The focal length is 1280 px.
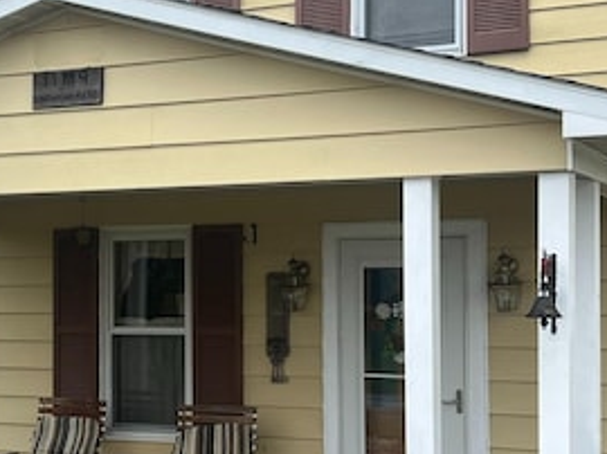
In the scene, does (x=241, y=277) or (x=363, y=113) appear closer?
(x=363, y=113)

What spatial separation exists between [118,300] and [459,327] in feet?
7.27

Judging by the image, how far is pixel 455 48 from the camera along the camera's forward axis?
23.4 feet

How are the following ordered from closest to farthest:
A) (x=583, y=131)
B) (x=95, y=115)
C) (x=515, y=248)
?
(x=583, y=131) < (x=95, y=115) < (x=515, y=248)

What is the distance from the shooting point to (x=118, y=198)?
312 inches

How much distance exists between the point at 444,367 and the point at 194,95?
250cm

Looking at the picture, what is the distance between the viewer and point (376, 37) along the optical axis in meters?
7.28

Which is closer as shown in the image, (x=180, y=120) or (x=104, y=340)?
(x=180, y=120)

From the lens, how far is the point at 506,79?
491cm

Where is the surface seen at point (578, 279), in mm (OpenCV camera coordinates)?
(1174, 228, 5611)

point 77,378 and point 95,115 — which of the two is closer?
point 95,115

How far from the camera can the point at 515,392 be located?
7064 millimetres

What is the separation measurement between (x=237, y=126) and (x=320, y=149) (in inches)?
15.7

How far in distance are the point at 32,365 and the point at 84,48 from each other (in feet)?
10.1

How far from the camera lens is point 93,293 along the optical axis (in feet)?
26.2

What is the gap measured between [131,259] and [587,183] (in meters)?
3.37

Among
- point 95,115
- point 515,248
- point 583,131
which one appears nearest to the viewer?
point 583,131

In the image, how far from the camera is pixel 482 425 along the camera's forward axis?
7114mm

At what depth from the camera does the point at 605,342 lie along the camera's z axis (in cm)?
686

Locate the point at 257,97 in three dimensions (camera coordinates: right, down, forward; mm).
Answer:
(-198, -549, 5457)

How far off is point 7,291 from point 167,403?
4.32 feet

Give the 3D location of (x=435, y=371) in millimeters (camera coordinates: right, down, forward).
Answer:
(522, 581, 5174)

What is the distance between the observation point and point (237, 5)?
24.7 ft
